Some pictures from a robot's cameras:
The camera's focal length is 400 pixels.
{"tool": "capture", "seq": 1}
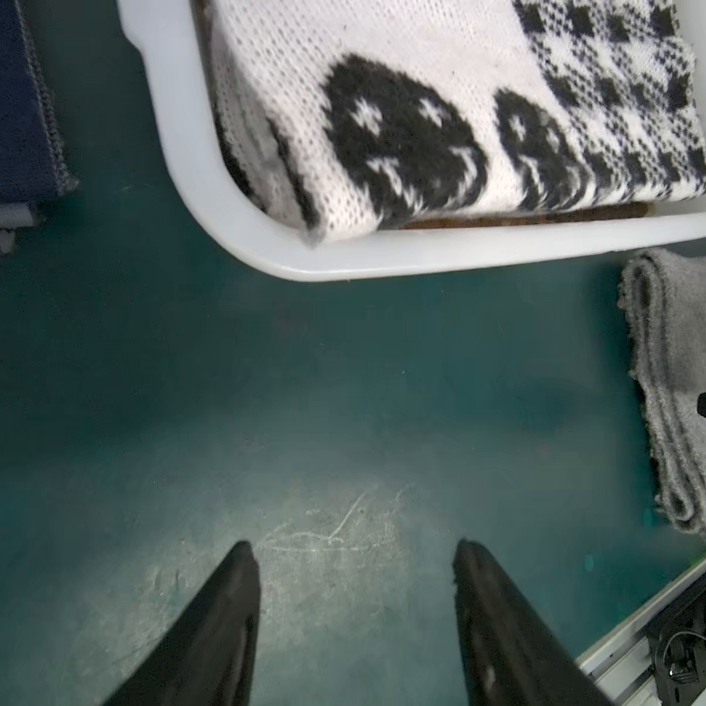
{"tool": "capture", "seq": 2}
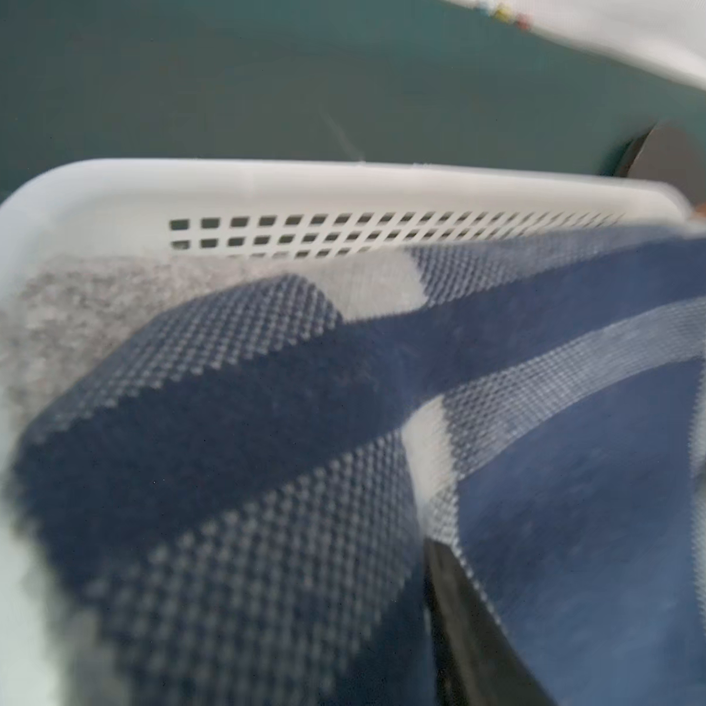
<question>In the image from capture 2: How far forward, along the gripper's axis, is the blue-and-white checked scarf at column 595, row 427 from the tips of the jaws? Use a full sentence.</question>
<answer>Depth-wise, along the approach, the blue-and-white checked scarf at column 595, row 427 lies in front of the fingers by 4.2 cm.</answer>
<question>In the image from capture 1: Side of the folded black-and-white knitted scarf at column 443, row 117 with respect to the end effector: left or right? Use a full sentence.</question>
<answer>To bring the tool in line with the folded black-and-white knitted scarf at column 443, row 117, nudge it right.</answer>
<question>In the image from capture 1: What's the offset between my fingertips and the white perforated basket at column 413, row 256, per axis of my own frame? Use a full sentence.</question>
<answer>I can touch the white perforated basket at column 413, row 256 with my fingertips by moving 1.7 cm to the right, 5.3 cm up and 6.9 cm forward.</answer>
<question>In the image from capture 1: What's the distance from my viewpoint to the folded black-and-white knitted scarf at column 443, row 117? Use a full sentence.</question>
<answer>The distance between the lens and the folded black-and-white knitted scarf at column 443, row 117 is 15.5 cm.</answer>
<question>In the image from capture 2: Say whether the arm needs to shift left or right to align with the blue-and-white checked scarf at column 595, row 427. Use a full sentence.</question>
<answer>The blue-and-white checked scarf at column 595, row 427 lies to the gripper's right.</answer>
